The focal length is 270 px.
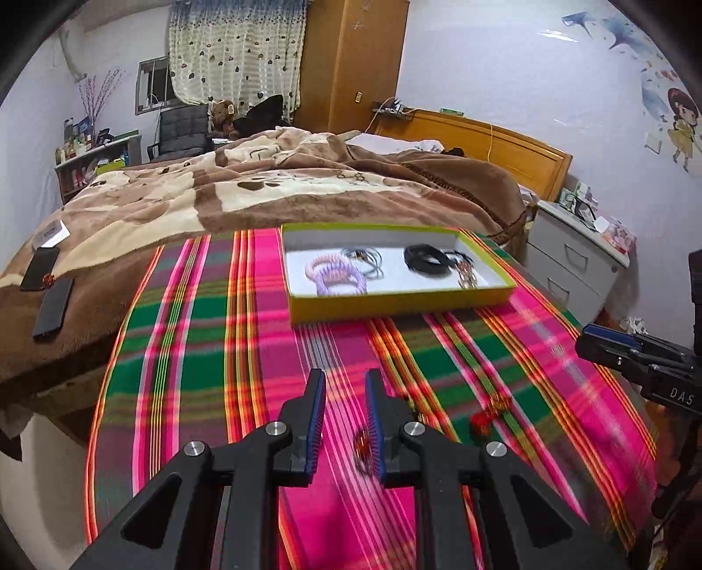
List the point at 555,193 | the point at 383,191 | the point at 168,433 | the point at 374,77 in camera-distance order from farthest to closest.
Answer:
the point at 374,77 → the point at 555,193 → the point at 383,191 → the point at 168,433

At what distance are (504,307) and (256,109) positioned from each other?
2.565 meters

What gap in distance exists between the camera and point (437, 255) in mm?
368

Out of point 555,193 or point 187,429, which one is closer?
point 187,429

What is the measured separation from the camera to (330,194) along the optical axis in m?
0.709

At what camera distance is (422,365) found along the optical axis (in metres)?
0.226

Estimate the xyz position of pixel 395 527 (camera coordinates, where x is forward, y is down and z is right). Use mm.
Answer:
(121, 134, 29)

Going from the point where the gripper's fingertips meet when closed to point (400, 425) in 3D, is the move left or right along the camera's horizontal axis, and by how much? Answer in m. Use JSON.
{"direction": "right", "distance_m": 0.017}

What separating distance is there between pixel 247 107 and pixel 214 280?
2.526 metres

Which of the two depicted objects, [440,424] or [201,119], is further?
[201,119]

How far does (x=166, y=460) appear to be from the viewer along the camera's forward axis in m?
0.128

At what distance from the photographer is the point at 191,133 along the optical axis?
1647 millimetres

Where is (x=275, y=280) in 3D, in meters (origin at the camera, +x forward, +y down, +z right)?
(0.294, -0.029, -0.081)

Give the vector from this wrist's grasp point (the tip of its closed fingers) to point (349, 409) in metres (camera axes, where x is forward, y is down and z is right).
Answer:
(0.055, 0.040, 0.001)

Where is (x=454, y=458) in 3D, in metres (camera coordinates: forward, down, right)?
(0.063, 0.043, 0.030)

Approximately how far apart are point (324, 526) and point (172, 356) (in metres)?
0.178

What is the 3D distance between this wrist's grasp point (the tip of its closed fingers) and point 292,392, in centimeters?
7.9

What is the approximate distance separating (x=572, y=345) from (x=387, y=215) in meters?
0.522

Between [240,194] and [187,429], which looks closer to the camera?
[187,429]

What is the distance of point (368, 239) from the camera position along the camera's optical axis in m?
0.373

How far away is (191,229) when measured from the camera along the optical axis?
49.3 centimetres

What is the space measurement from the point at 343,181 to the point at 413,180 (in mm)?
294

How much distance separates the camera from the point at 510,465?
0.181 ft

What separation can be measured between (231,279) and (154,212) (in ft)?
1.545

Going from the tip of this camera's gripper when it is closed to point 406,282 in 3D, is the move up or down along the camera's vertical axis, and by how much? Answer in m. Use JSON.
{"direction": "up", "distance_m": 0.064}

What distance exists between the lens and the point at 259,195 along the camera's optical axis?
0.652 m

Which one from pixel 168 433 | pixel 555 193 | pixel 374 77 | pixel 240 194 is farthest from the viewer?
pixel 374 77
